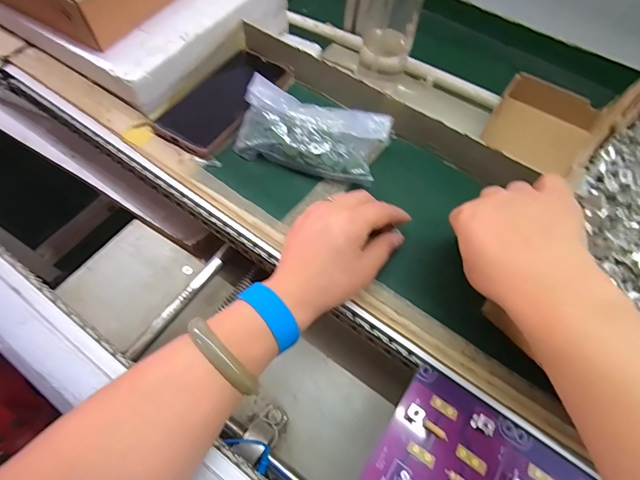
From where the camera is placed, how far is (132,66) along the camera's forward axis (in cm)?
41.2

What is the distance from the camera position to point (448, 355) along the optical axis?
32.1cm

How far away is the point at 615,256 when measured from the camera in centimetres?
31.7

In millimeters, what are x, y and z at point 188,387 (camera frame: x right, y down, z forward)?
(-87, 97, 253)

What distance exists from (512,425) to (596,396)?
13.0cm

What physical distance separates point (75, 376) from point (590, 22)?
6.817ft

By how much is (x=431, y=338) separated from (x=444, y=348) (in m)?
0.01

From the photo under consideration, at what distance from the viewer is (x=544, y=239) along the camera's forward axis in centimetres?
23.3

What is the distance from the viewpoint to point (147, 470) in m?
0.23

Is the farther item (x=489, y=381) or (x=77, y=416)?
(x=489, y=381)

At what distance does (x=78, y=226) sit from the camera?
1.15 meters

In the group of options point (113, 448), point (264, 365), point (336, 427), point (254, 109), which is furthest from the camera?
point (336, 427)

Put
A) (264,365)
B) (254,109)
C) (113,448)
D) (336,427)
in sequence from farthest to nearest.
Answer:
1. (336,427)
2. (254,109)
3. (264,365)
4. (113,448)

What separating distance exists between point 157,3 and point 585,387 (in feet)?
1.80

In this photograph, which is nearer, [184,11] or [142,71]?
[142,71]

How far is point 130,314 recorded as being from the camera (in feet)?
1.46

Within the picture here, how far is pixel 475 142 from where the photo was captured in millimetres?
393

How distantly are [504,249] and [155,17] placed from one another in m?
0.47

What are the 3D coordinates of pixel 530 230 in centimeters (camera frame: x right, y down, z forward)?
(13.0, -0.6, 24.0)

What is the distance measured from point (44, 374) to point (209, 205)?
7.61 inches

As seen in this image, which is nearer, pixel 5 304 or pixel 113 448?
pixel 113 448

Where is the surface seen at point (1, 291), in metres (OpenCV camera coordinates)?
(-0.274, 0.044, 0.325)

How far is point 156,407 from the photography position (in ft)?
0.79
